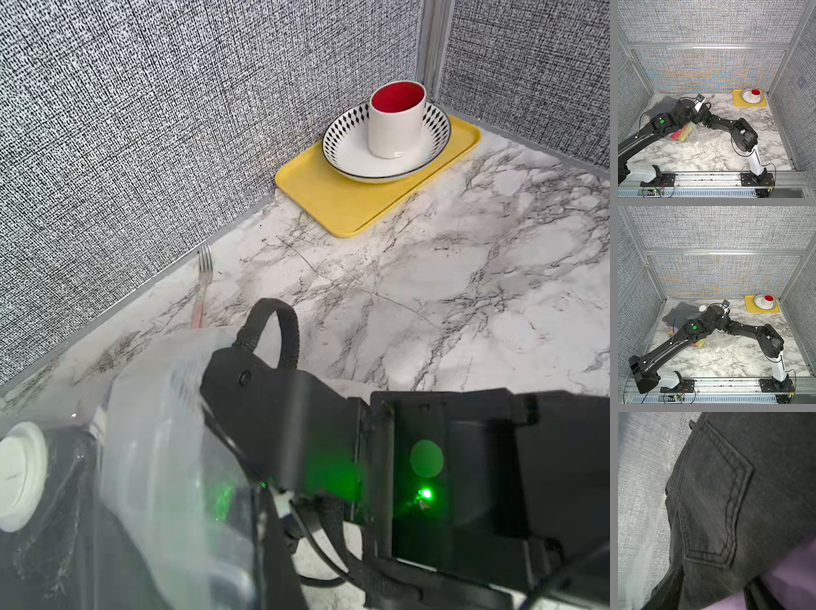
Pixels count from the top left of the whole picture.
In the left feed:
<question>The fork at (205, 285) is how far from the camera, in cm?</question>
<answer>I'd say 54.2 cm.</answer>
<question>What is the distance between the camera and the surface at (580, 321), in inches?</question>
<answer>Approximately 18.0 in.</answer>
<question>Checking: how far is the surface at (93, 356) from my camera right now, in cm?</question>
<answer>About 49.5 cm from the camera.</answer>
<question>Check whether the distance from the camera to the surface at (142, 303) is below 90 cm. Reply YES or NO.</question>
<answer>YES</answer>
